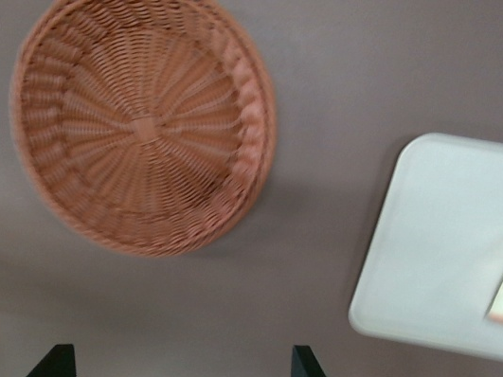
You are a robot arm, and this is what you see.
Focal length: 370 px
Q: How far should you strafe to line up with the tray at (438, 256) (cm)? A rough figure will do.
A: Probably 30 centimeters to the right.
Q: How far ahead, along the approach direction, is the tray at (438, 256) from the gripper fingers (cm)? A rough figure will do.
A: It's 30 centimeters.
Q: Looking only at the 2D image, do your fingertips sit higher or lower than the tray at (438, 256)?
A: In the 2D image, the fingertips appear lower than the tray at (438, 256).
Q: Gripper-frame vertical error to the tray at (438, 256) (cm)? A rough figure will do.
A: It's 3 centimeters down in the gripper's frame.
